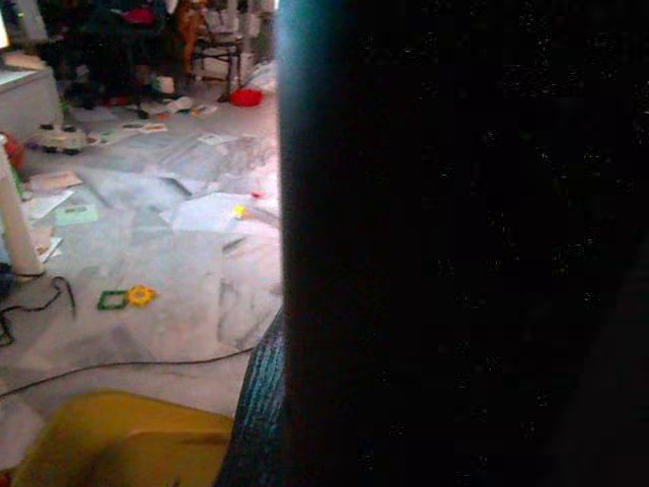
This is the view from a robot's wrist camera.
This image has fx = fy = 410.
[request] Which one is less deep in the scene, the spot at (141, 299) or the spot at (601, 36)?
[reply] the spot at (601, 36)
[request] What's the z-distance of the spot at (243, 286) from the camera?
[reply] 123.9 centimeters
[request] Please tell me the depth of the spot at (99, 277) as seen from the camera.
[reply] 119.7 centimeters
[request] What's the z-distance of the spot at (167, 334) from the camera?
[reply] 105.6 centimeters
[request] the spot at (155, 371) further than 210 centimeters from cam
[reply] nope
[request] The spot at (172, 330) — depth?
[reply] 107.1 centimeters
